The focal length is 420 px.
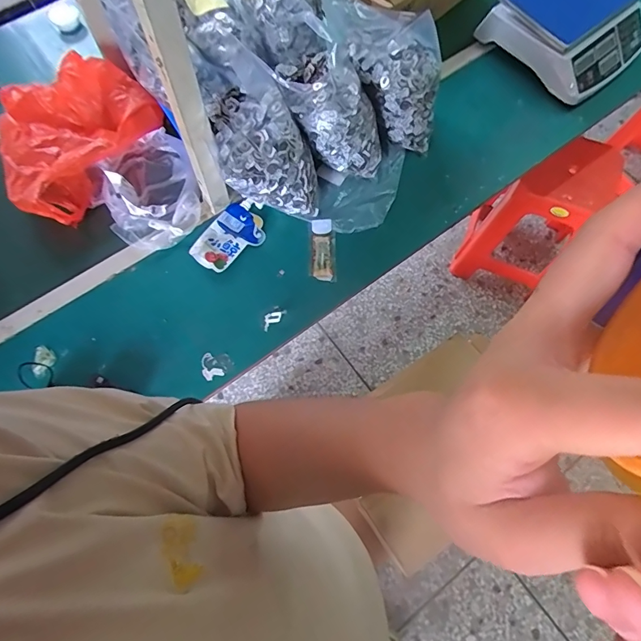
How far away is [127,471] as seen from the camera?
9.19 inches

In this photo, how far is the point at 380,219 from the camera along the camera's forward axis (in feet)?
2.816

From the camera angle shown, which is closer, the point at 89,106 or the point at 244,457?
the point at 244,457

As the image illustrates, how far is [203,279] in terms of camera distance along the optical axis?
81.4 centimetres

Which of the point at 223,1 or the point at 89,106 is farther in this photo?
the point at 89,106

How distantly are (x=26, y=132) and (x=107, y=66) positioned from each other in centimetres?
22.0

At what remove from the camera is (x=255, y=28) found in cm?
81.5

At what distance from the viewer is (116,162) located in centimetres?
89.3

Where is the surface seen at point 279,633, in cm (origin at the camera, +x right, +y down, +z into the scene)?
(-2.5, 19.2, 26.0)

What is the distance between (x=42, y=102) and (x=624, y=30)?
1290 millimetres

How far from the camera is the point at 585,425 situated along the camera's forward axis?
104 millimetres

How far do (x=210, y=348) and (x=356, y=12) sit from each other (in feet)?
2.303

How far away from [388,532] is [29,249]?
3.415ft

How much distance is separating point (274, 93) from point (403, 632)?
4.792 feet

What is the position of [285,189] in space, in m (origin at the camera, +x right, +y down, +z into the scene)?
(-0.067, -0.247, 0.799)

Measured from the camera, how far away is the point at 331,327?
5.361 feet

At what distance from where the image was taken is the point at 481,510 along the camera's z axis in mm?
134

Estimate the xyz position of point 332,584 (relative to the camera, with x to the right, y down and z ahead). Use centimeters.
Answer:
(1.2, 26.8, 43.2)

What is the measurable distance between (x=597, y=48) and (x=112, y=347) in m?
1.213

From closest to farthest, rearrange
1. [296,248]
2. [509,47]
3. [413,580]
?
1. [296,248]
2. [509,47]
3. [413,580]

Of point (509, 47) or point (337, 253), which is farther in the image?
point (509, 47)

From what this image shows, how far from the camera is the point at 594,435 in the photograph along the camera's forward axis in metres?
0.104

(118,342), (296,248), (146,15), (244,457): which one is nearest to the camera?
(244,457)
